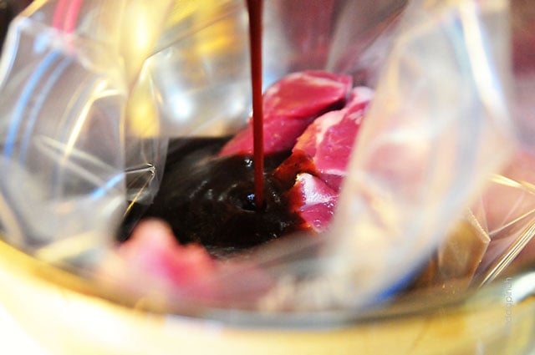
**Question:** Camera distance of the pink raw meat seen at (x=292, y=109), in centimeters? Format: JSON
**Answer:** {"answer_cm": 31.2}

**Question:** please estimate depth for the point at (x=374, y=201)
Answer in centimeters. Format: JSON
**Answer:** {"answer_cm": 20.8}

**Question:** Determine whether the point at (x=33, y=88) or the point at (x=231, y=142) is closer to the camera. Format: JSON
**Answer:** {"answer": "point at (x=33, y=88)"}

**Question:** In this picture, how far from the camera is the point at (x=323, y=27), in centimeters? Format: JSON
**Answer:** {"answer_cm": 32.9}

